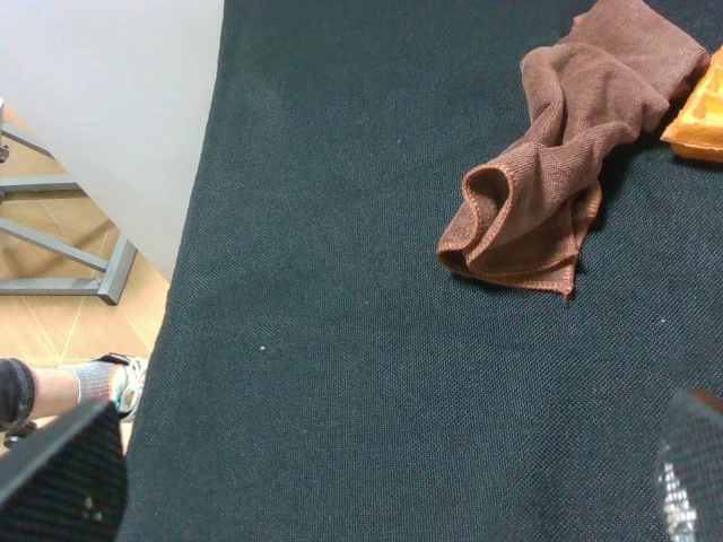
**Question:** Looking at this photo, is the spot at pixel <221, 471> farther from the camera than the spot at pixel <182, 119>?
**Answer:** No

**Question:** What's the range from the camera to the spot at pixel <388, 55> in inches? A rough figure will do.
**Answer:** 21

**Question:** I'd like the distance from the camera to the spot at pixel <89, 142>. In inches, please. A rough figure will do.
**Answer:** 34

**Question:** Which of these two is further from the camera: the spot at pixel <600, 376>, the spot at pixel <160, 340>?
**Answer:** spot at pixel <160, 340>

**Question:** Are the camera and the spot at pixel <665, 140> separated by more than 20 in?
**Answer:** No

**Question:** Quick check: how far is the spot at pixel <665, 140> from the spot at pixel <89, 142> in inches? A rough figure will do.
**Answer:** 27

